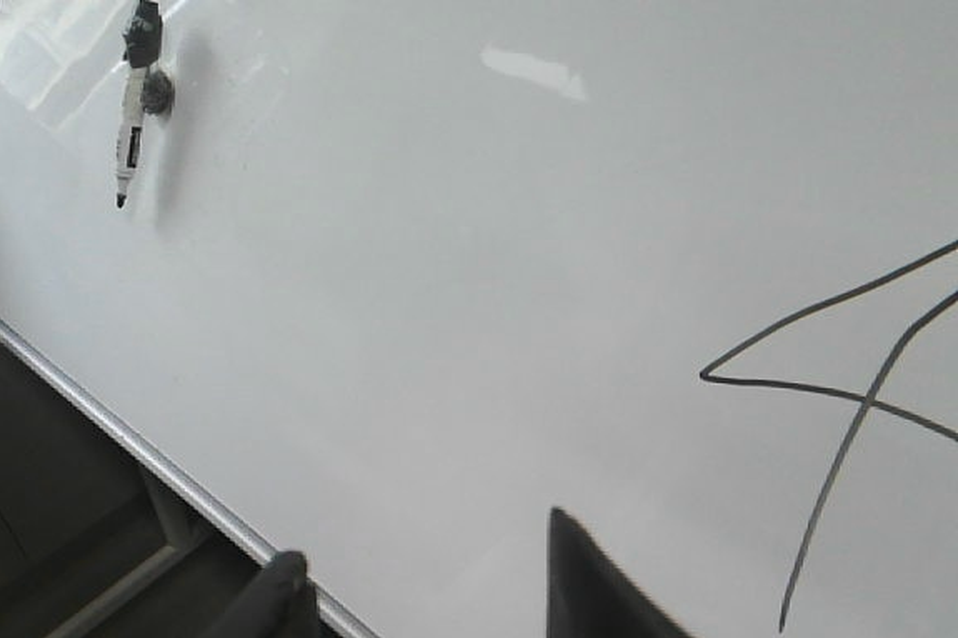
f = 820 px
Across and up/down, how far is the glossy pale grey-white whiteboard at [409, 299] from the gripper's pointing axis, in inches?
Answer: left: 0.5 inches and down: 1.9 inches
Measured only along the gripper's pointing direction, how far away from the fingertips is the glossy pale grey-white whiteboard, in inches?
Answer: roughly 13.8 inches
